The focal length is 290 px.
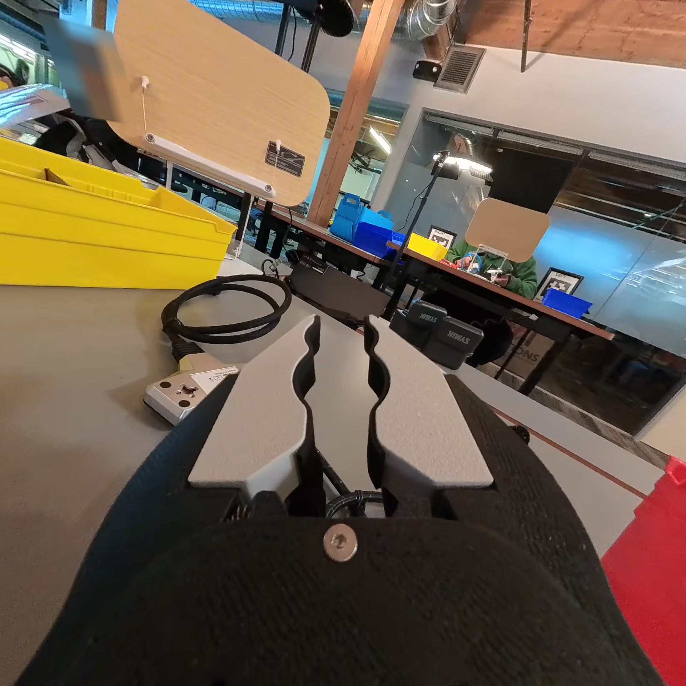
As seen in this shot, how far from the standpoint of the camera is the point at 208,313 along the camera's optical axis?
36.8 centimetres

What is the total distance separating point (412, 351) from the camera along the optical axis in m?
0.106

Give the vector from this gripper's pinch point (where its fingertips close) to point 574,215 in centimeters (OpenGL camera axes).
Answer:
(246.0, 134.2, -290.2)

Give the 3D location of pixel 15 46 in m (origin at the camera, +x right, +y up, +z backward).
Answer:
(-4.986, 4.508, -4.383)

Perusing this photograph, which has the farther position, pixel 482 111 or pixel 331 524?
pixel 482 111

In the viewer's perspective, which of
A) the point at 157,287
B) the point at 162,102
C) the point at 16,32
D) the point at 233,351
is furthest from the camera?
the point at 16,32

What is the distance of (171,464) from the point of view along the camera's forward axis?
0.067m

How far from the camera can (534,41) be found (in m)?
2.862

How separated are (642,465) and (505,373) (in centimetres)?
336.9

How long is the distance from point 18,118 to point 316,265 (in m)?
0.559

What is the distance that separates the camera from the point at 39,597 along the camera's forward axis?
109 millimetres

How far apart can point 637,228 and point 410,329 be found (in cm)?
376.1

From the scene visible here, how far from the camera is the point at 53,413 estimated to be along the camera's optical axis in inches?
6.91

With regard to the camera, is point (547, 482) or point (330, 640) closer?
point (330, 640)

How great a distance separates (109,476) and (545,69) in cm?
450.6

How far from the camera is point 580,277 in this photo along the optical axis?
6.719 ft

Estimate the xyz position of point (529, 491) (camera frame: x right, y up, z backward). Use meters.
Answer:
(0.040, -0.032, -0.062)

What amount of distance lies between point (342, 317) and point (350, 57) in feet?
16.076

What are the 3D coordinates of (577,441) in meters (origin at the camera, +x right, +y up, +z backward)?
(0.371, -0.156, -0.454)

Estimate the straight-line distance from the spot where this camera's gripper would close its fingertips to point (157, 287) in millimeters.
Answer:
331

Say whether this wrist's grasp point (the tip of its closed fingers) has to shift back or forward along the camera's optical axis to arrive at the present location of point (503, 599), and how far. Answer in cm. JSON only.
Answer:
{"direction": "back", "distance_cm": 11.0}

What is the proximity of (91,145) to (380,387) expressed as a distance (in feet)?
2.916

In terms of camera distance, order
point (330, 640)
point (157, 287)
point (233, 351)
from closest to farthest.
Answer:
1. point (330, 640)
2. point (233, 351)
3. point (157, 287)

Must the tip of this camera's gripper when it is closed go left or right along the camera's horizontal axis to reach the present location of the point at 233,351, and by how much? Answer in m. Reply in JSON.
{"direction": "left", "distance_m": 0.120}

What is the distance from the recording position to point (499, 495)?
0.061 metres

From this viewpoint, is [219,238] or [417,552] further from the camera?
[219,238]

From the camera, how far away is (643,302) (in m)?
2.895
